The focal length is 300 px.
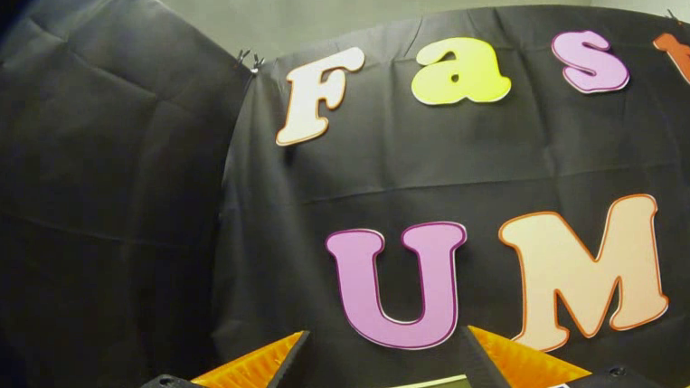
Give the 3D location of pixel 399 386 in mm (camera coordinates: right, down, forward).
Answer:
(96, 461, 475)

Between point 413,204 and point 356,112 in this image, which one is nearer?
point 413,204

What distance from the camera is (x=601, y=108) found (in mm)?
407

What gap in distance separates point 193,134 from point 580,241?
0.899 m

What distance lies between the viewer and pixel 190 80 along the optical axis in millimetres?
660

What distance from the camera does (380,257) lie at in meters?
0.558

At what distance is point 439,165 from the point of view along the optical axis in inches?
21.25

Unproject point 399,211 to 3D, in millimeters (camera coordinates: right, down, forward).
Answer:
(105, 38, 553)

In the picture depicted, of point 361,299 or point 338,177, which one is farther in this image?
point 338,177

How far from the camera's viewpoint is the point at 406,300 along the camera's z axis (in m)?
0.519

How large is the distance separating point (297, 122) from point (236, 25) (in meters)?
1.491

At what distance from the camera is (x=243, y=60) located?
0.884 m

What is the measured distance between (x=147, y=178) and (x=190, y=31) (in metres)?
0.515

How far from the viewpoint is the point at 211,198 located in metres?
0.712

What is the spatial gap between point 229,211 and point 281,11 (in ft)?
5.073

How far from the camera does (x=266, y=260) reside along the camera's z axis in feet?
2.232

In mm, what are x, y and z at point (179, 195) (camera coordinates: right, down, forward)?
(-399, 3, 613)

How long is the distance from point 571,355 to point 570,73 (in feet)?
2.270

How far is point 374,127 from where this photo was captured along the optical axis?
63.4cm

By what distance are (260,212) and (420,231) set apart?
0.414 meters

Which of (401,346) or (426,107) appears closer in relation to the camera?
(401,346)
